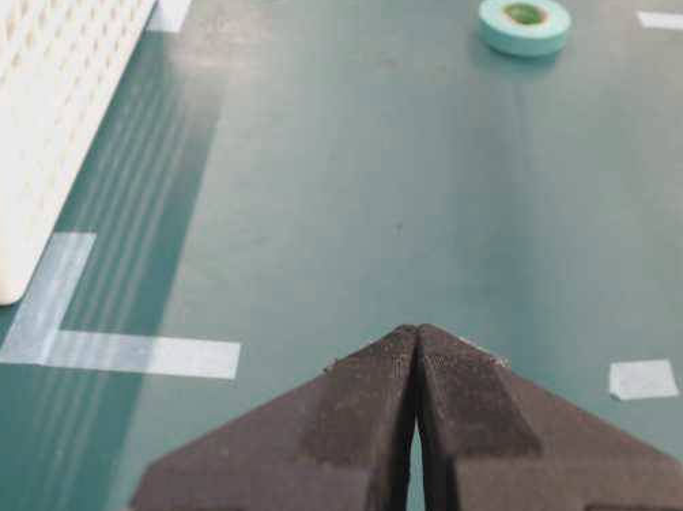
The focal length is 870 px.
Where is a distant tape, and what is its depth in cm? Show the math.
Pixel: (547, 31)
Endpoints: (480, 27), (569, 27)
Span in the image = 569 - 480 = 89 px
Actual span ≈ 5.0 cm
Distance from the camera = focal length · actual span / span in the image = 870 · 5.0 / 89 = 48.9 cm
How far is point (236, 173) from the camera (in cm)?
39.6
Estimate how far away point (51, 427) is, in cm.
29.5
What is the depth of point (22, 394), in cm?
30.3
